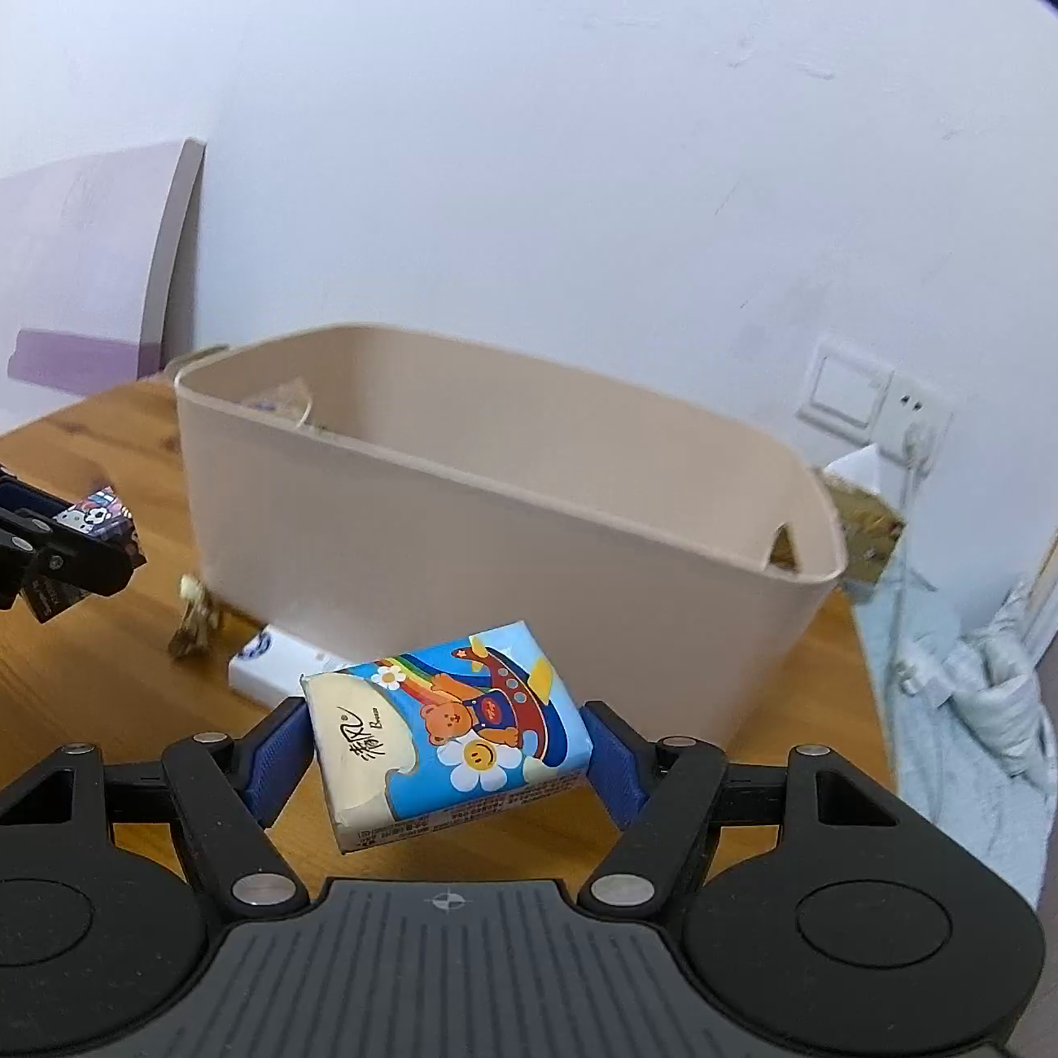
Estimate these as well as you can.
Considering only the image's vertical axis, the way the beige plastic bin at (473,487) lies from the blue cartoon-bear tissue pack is up.
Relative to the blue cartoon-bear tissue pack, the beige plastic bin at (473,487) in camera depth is farther.
